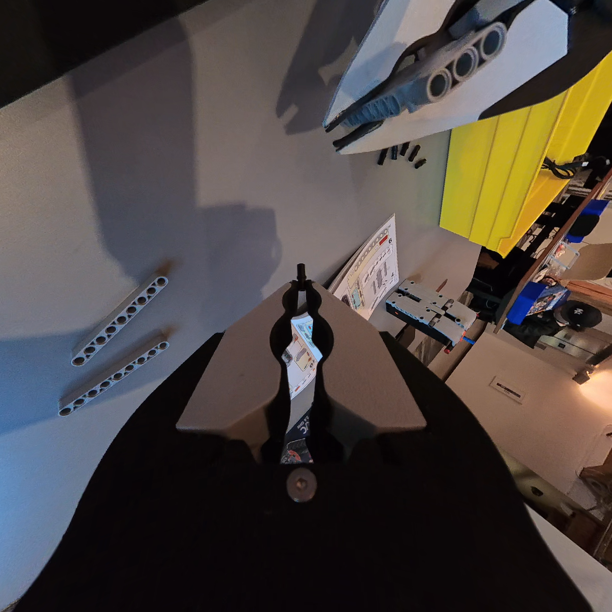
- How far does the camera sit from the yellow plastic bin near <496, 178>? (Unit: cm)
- The depth is 29.5 cm.
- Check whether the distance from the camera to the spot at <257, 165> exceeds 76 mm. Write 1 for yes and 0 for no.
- 1
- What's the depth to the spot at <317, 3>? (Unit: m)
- Its depth is about 0.152 m.
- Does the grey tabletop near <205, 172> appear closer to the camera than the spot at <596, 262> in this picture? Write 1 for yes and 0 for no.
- 1
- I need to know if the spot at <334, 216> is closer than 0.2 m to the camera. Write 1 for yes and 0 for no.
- 0
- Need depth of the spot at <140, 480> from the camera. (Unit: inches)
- I'd say 2.1 in.
